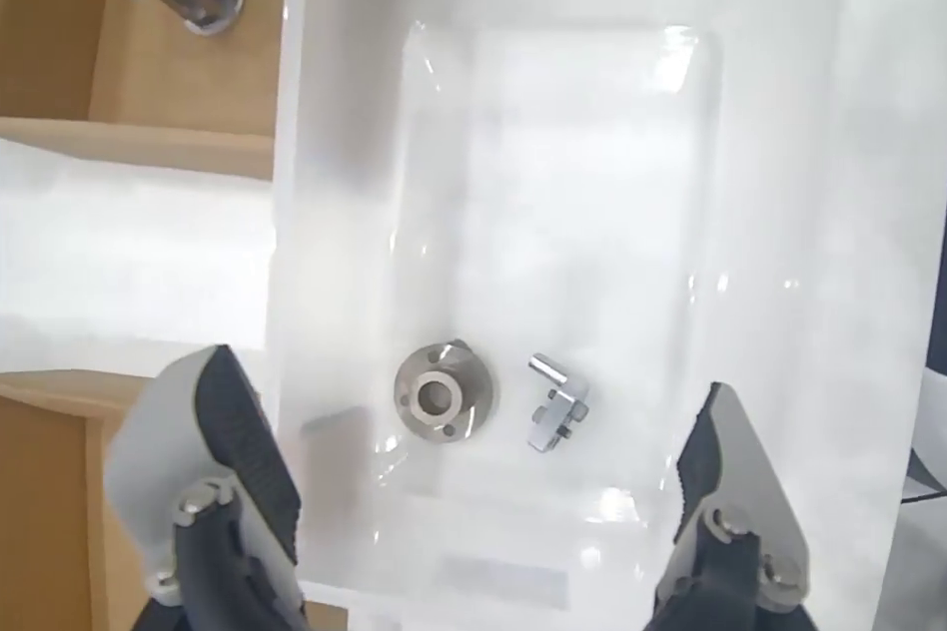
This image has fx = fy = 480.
### Set the gripper width for the round flanged metal bushing: how wide is it?
A) 0.055 m
B) 0.119 m
A

### The white tray vs the small metal bracket, which is nearer the lens?
A) the small metal bracket
B) the white tray
B

### Quick check: how far is the small metal bracket at pixel (557, 413) from the white tray at pixel (335, 34)?
A) 1.173 m
B) 0.205 m
C) 0.366 m
D) 0.655 m
B

